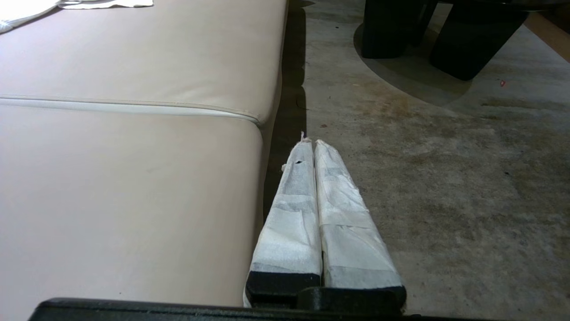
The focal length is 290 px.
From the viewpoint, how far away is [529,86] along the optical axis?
1.408m

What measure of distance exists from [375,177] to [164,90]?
2.359 ft

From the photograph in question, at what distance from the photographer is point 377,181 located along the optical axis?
962 mm

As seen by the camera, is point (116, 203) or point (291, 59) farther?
point (291, 59)

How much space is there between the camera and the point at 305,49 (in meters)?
1.477

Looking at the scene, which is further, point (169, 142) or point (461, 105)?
point (461, 105)

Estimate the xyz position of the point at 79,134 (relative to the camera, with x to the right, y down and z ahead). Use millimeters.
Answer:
(-292, -44, 410)

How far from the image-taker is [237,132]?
0.444m

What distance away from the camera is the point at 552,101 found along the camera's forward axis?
133.6 centimetres

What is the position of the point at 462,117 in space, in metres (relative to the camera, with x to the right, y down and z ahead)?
(0.748, -0.203, 1.208)

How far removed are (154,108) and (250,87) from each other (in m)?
0.169

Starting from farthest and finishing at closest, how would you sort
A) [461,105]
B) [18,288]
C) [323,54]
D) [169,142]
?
[323,54] > [461,105] > [169,142] > [18,288]

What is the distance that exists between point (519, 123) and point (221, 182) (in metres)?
1.377

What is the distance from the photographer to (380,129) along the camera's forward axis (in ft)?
3.682

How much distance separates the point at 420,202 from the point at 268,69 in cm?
65.8

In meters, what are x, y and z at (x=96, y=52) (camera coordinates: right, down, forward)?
(-0.365, -0.220, 0.559)

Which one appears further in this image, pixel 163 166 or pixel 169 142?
pixel 169 142

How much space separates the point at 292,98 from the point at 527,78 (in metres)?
1.235

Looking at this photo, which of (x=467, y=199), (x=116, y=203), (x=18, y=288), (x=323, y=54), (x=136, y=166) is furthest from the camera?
(x=323, y=54)

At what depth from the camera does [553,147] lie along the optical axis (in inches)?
44.38

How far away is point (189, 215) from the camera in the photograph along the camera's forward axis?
1.100ft

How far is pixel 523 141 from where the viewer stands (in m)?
1.142

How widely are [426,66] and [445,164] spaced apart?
2.196ft
